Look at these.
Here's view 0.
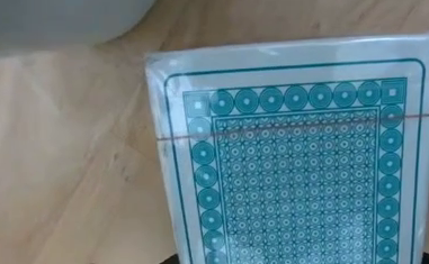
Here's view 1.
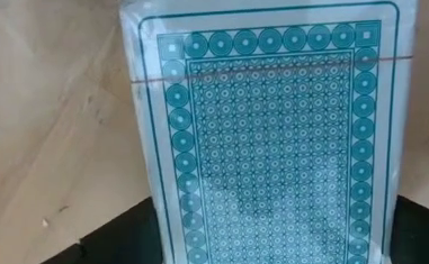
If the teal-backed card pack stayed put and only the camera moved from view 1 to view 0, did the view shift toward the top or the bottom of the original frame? the top
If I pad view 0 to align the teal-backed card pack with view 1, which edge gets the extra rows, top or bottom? bottom
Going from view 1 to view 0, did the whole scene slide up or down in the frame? down
